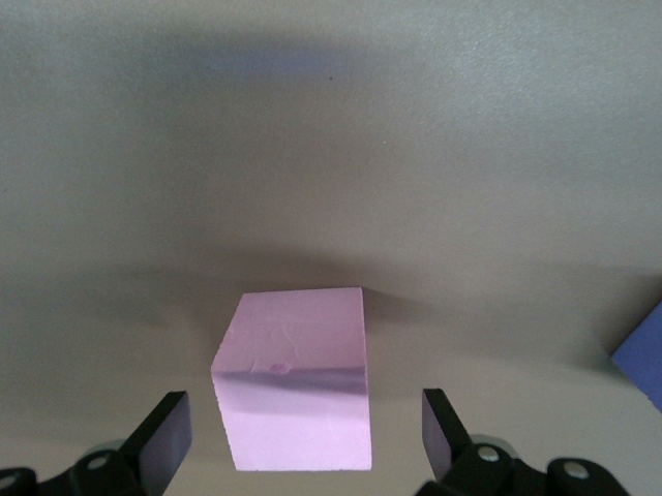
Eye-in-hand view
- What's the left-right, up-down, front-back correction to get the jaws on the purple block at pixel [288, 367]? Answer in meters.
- left: 0.006 m / up: 0.018 m / back: 0.013 m
